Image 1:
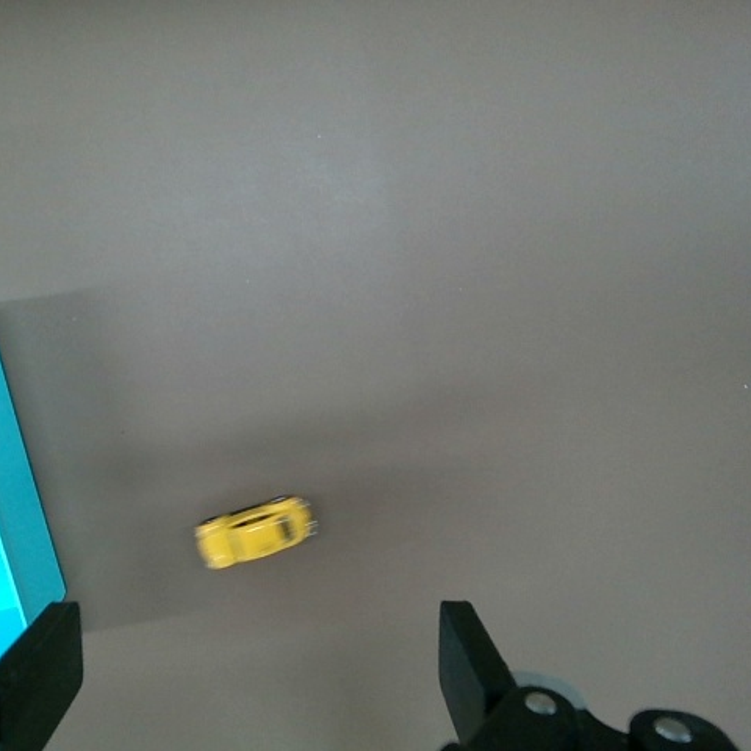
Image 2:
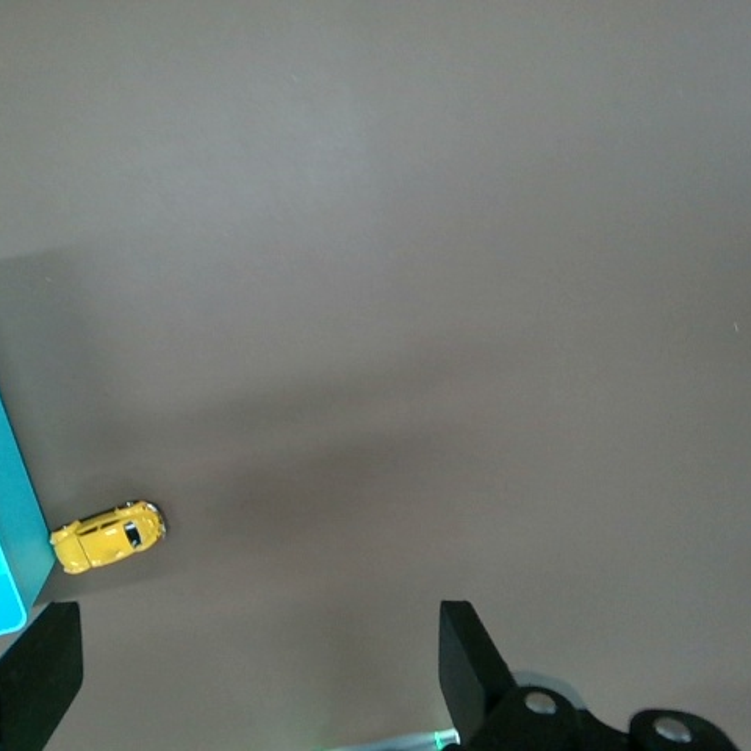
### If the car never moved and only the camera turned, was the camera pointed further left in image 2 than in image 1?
No

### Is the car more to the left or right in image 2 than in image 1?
Left

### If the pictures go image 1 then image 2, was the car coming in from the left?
No

